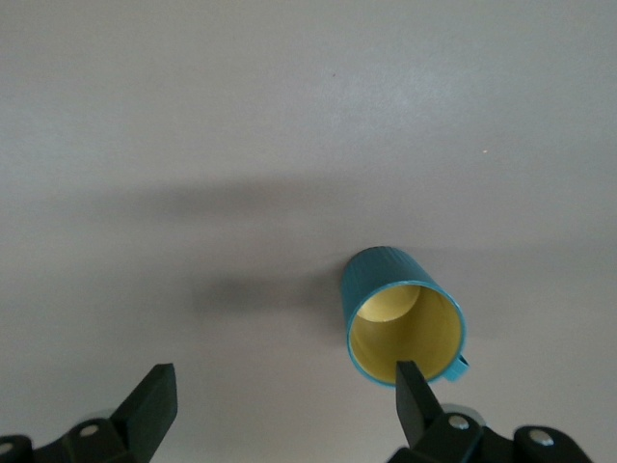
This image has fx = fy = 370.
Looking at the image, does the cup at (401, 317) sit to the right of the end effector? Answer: Yep.
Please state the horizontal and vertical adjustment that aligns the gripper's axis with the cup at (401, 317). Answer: 0.094 m to the right, 0.036 m down.
